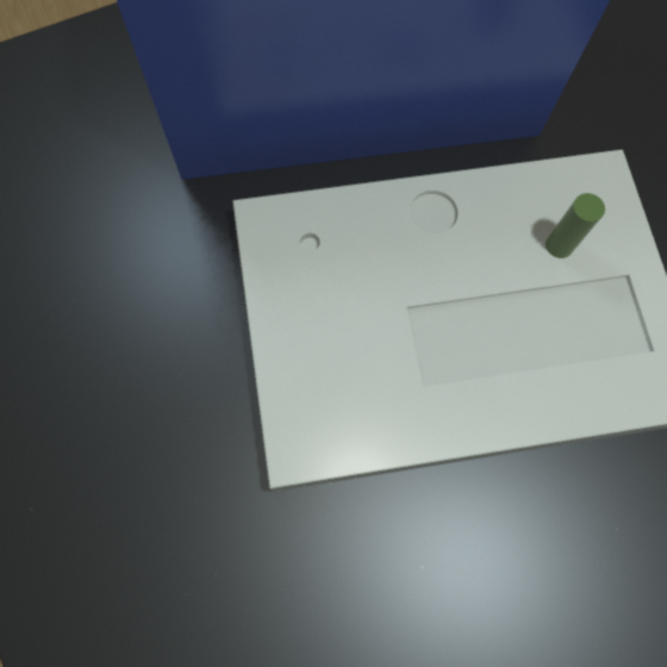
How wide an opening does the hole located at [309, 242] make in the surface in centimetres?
1

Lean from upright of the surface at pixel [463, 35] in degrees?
0

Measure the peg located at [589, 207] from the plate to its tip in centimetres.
4

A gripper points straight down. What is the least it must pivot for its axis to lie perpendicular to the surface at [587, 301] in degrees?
0

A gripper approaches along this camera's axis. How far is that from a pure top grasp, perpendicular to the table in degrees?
19

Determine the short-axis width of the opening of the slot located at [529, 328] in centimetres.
4

